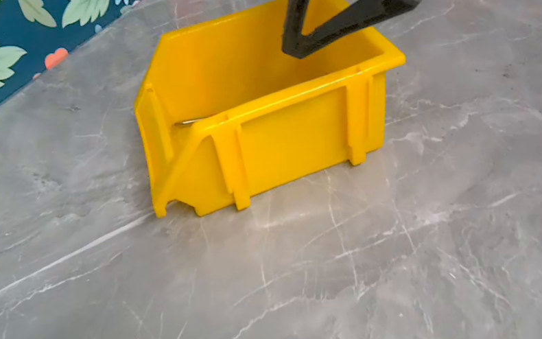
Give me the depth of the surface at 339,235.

30.5 centimetres.

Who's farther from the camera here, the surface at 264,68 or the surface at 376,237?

The surface at 264,68.

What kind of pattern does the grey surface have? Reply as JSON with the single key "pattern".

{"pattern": "marble"}

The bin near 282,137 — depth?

31.1 centimetres.

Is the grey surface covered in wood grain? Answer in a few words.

No, it looks like marble.

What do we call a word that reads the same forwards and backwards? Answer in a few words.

A palindrome

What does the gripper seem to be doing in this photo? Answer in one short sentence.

It seems to be reaching over an open plastic container, perhaps to pick up or drop something.

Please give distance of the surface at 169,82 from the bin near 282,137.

12.4 centimetres.

